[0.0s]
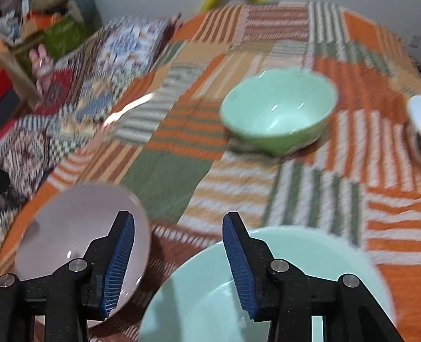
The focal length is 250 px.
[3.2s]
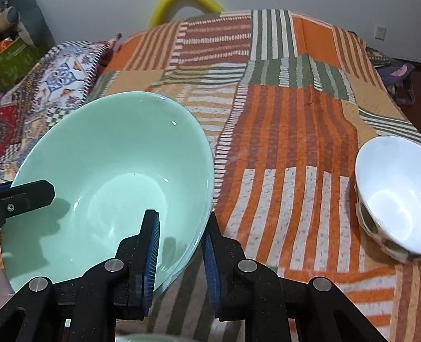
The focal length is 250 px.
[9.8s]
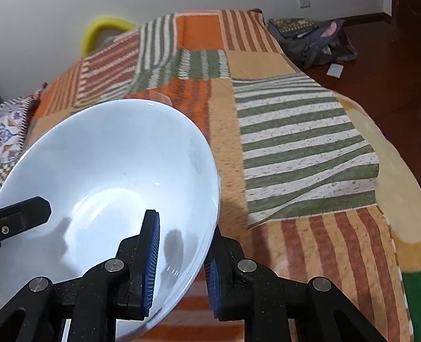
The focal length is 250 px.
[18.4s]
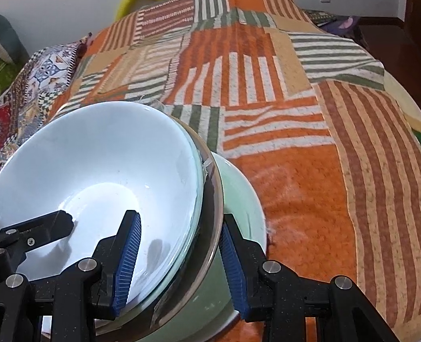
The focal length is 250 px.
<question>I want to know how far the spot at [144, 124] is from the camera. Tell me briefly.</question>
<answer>Approximately 14.3 cm.</answer>
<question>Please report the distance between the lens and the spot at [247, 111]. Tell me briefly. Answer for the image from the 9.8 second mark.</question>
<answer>Around 30.1 cm.</answer>
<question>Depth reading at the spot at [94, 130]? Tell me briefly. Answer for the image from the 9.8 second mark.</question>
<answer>Around 15.4 cm.</answer>
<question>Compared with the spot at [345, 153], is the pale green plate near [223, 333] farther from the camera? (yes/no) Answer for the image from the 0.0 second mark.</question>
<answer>No.</answer>
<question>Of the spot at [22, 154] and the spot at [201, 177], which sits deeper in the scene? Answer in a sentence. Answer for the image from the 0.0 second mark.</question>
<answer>The spot at [22, 154], it's more distant.</answer>
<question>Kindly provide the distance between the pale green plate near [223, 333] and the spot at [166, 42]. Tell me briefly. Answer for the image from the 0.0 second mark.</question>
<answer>Around 77.2 cm, point to point.</answer>
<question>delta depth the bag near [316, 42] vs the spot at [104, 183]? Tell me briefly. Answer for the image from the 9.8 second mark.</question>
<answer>Just about 95.7 cm.</answer>
